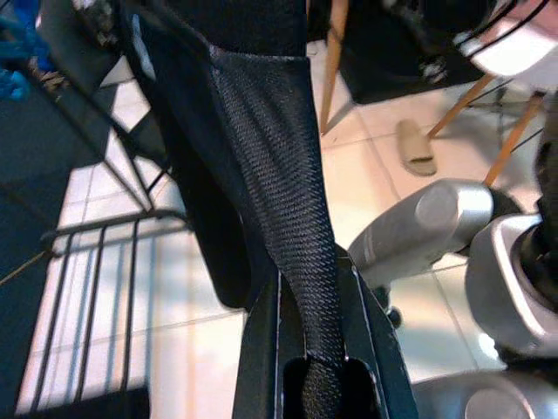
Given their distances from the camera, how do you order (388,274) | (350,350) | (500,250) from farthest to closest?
(388,274), (500,250), (350,350)

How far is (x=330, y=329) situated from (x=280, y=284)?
0.014 metres

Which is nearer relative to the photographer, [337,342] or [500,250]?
[337,342]

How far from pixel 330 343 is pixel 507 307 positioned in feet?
0.935

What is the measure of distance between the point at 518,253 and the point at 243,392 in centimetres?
29.8

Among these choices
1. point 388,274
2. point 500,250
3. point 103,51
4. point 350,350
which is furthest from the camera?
point 103,51

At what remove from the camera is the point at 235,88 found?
8.0cm

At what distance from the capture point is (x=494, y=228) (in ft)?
1.024

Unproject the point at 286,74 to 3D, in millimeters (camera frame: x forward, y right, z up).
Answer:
(77, 1, 29)

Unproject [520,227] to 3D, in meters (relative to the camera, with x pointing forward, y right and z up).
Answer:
(0.304, 0.205, -0.016)

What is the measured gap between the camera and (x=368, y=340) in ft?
0.220

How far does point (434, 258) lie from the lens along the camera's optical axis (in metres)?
0.425

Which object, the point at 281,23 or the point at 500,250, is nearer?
the point at 281,23

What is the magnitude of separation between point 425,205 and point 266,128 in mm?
370

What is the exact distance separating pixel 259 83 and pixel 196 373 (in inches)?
39.79

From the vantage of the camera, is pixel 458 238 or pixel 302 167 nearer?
pixel 302 167

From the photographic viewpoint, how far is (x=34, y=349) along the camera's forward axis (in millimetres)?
1040

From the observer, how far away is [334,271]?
7.2 centimetres

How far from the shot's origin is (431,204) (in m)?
0.400

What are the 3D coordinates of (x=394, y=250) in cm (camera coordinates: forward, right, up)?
(45.4, 14.3, -5.3)

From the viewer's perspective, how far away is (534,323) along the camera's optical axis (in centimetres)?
26.8

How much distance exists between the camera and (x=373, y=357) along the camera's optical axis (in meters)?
0.065

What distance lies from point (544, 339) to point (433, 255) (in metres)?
0.159
